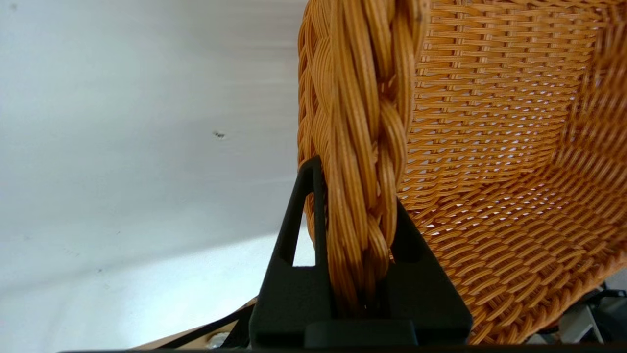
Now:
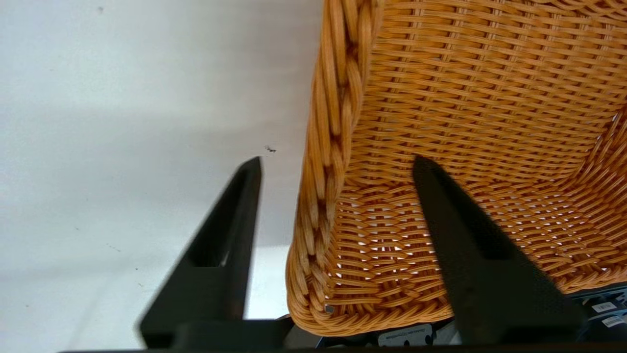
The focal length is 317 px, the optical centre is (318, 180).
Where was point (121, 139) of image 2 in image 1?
[62, 141]
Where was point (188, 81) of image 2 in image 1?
[124, 75]
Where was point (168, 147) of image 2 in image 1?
[113, 144]
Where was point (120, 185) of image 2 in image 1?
[68, 187]
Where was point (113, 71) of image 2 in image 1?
[41, 72]
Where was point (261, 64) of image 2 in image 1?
[195, 53]
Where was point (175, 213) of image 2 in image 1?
[131, 209]
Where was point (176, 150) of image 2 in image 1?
[122, 146]
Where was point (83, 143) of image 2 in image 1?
[20, 149]
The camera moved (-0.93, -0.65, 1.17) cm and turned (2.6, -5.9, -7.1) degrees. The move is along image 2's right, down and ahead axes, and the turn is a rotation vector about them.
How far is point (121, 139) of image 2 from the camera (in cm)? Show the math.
Match in image 1: (62, 141)
Lens distortion: small
Without the rotation = (62, 141) rotated by (-2.6, 5.9, 7.1) degrees = (118, 131)
Parallax in y = 131 - 139 = -8 px, too small to triangulate
Depth ≈ 16.2 cm
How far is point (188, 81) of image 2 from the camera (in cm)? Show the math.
Match in image 1: (124, 75)
Lens distortion: small
Without the rotation = (124, 75) rotated by (-2.6, 5.9, 7.1) degrees = (181, 76)
Parallax in x = 181 - 188 = -7 px, too small to triangulate
Depth ≈ 15.6 cm
